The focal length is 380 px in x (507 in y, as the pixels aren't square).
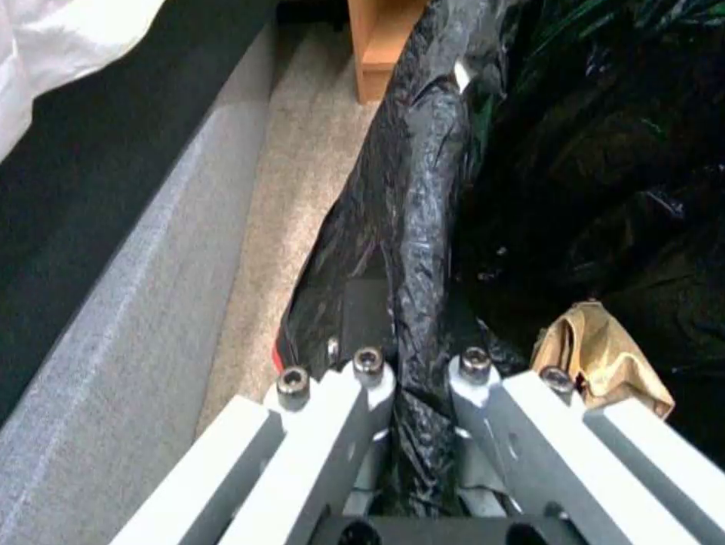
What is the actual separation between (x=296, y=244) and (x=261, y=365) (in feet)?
0.537

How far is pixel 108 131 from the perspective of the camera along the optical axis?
1.059ft

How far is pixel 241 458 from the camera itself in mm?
70

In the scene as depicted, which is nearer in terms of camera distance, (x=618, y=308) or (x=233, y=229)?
(x=618, y=308)

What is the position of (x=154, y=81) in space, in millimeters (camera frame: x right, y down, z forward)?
(-206, -142, 368)

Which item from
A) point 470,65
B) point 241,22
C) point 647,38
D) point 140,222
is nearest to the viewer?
point 470,65

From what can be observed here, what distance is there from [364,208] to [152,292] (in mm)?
315

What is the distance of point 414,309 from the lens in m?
0.099

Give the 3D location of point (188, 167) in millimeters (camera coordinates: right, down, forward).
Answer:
(-202, -92, 433)

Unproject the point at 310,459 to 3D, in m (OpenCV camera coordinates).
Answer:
(-0.010, 0.026, 0.069)

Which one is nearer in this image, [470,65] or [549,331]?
[470,65]

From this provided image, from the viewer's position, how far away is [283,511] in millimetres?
60

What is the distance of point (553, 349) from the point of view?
22.2cm

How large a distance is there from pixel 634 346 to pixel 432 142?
0.184 m

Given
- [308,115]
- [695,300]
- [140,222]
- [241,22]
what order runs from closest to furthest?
[695,300]
[140,222]
[241,22]
[308,115]

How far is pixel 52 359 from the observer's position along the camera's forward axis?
0.297 meters

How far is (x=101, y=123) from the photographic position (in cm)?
31.3

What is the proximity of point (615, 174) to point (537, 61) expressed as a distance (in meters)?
0.078

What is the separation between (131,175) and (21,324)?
13.4 centimetres

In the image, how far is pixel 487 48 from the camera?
0.115 metres

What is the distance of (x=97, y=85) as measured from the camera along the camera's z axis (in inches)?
11.86

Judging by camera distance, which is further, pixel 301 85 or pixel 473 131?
pixel 301 85

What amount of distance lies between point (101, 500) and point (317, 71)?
748 mm
